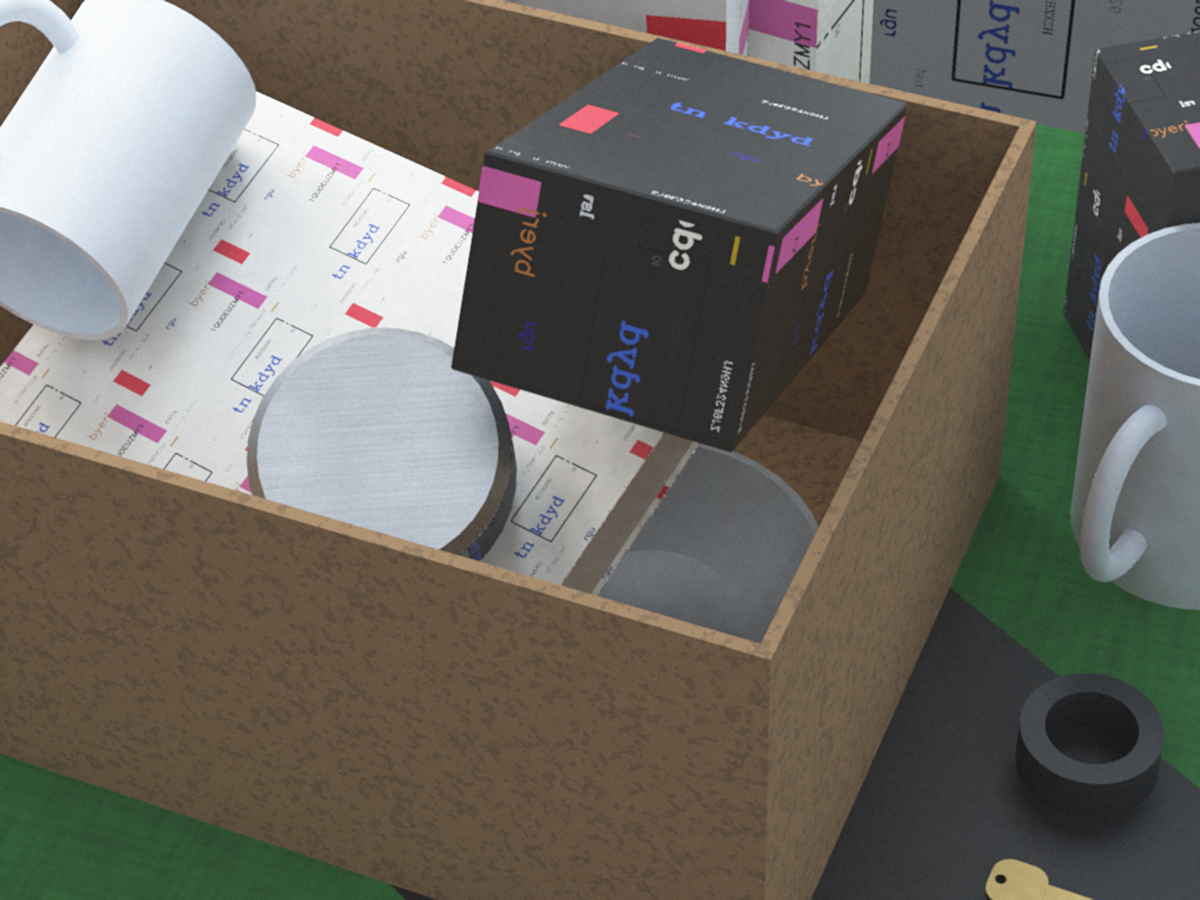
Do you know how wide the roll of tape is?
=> Maybe 48 mm.
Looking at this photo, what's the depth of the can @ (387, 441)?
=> About 880 mm.
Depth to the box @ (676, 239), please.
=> That's 802 mm.
